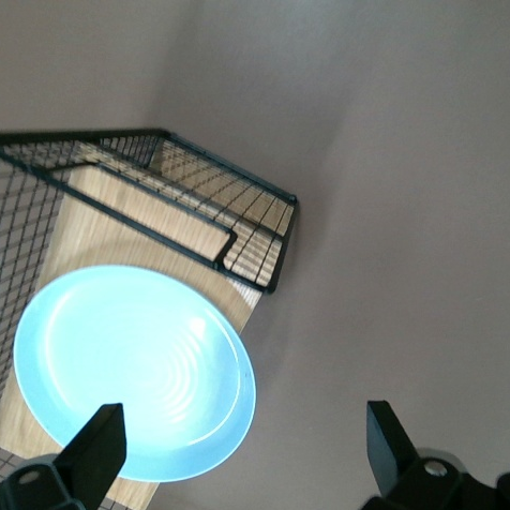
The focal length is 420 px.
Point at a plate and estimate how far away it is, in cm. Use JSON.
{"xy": [132, 370], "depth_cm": 31.4}
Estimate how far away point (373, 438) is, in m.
0.139
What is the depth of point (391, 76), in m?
0.380
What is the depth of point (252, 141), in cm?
41.2
